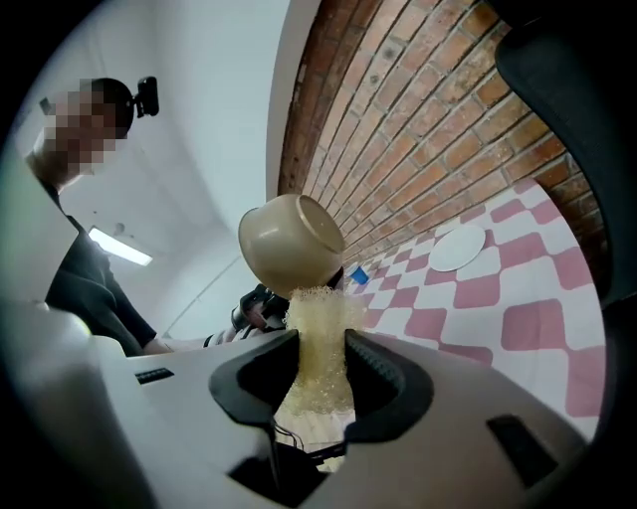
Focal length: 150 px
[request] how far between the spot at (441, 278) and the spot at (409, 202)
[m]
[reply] 0.30 meters.
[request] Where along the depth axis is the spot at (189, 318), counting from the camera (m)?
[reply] 2.40 meters.
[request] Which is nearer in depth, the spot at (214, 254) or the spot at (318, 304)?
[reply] The spot at (318, 304).
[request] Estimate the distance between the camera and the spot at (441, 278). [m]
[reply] 0.29 meters.
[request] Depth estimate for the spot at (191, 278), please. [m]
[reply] 2.58 meters.
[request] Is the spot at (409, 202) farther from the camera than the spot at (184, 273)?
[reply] No.
